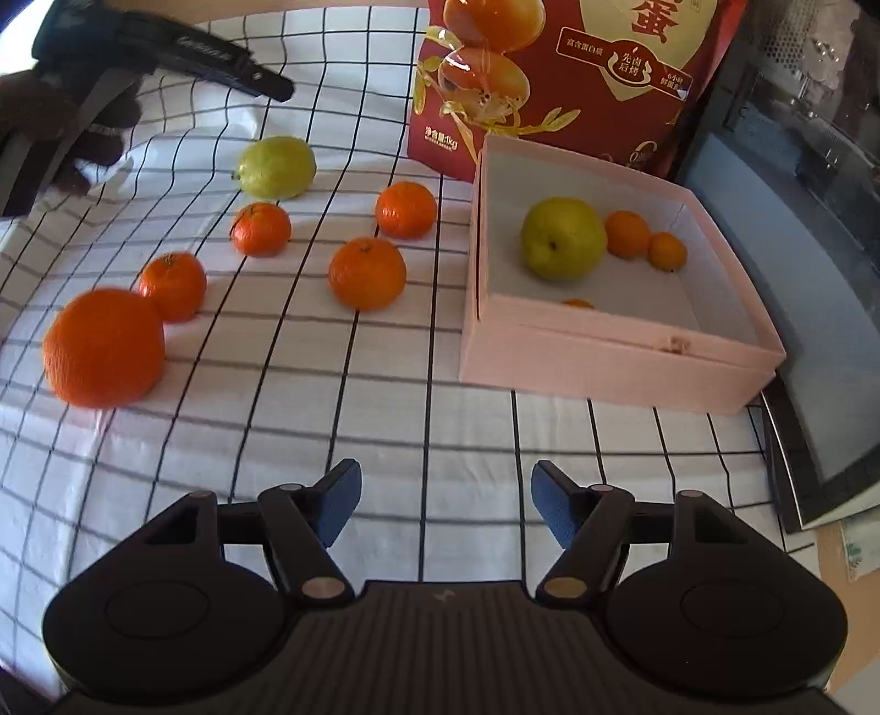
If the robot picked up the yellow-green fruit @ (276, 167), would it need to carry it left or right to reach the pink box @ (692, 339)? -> Right
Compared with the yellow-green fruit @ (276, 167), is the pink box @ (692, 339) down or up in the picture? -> Down
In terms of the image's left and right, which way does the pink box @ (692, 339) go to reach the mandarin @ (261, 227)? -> Left
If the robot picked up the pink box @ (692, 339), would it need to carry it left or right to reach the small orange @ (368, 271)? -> Left
